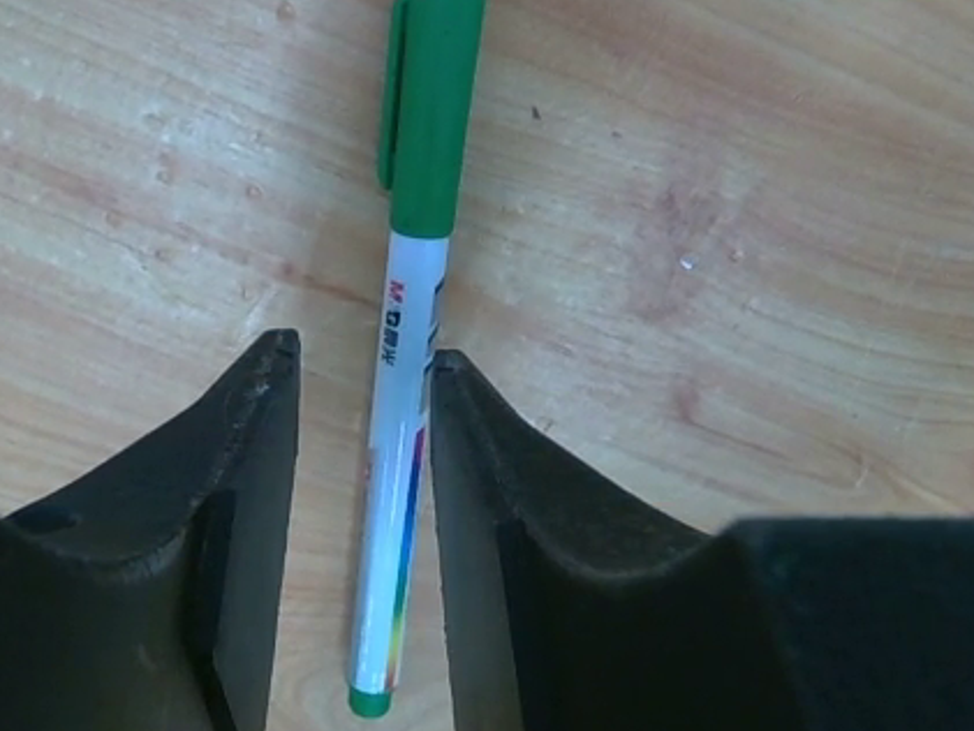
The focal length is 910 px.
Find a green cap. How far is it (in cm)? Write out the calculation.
Location: (436, 17)
Endpoints: (384, 98), (467, 110)
Size in pixels = √((467 − 384)² + (110 − 98)²) = 84 px
Physical size ≈ 1.4 cm
Distance from the camera = focal length × physical size / size in pixels = 910 × 1.4 / 84 = 15.2 cm
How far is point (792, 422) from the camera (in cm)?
16.7
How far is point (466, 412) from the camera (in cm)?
11.0
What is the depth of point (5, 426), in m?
0.174
